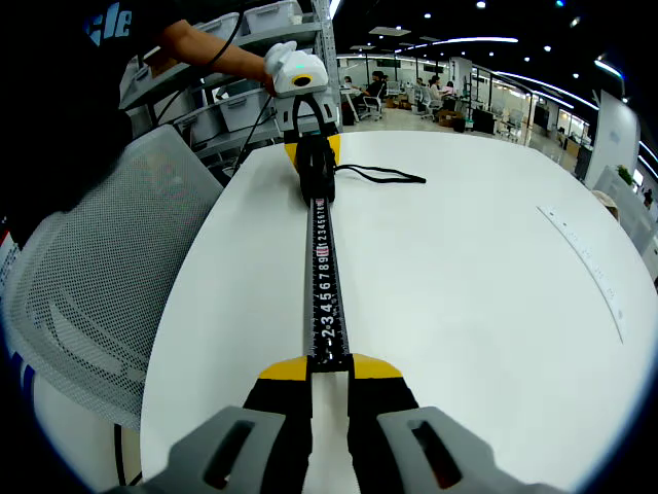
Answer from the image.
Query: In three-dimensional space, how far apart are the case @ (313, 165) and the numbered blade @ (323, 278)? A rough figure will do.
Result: The distance of the case @ (313, 165) from the numbered blade @ (323, 278) is about 153 mm.
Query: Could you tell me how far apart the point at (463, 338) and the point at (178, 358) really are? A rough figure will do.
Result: The Euclidean distance from the point at (463, 338) to the point at (178, 358) measures 245 mm.
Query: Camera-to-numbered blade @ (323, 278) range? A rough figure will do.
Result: The numbered blade @ (323, 278) appears at a camera distance of 169 mm.
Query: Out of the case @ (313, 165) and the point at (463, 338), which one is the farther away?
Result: Between the case @ (313, 165) and the point at (463, 338), the one lying at greater depth is the case @ (313, 165).
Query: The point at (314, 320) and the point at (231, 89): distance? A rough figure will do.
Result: The estimated distance from the point at (231, 89) to the point at (314, 320) is 1571 mm.
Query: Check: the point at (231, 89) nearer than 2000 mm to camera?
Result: yep
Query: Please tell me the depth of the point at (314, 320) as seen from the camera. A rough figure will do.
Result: Judging by eye, the point at (314, 320) is 139 mm from the camera.
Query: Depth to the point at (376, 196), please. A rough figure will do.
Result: The distance between the lens and the point at (376, 196) is 289 mm.
